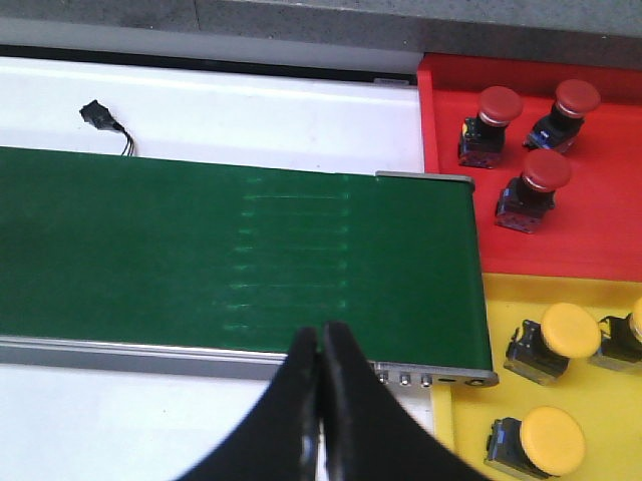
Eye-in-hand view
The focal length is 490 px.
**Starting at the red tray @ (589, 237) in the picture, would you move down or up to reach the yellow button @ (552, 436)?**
down

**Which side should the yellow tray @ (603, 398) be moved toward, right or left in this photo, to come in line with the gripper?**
left

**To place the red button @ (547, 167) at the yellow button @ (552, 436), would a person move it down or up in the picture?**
down

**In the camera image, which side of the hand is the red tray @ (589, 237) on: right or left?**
right

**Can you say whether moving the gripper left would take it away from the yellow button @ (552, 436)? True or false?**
true

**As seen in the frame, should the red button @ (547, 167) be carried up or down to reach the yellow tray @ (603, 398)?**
down

